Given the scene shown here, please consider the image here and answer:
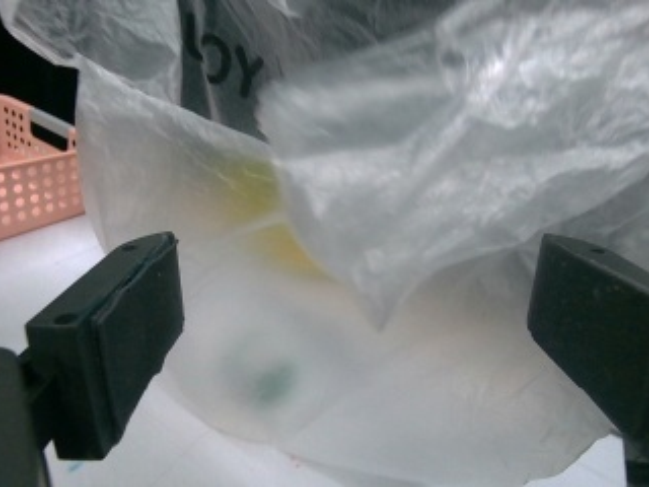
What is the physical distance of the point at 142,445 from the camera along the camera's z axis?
0.944ft

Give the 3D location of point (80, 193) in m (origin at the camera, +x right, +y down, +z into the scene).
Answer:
(-0.275, -0.056, 0.492)

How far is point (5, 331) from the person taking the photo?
0.345 metres

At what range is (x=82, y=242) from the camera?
46.5 centimetres

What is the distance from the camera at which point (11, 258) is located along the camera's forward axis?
420 millimetres

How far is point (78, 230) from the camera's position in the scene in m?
0.482

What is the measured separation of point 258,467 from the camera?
288 mm

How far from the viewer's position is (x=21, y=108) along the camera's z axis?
0.545 m

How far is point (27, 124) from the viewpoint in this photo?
1.798 ft

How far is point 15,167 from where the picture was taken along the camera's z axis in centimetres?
41.5
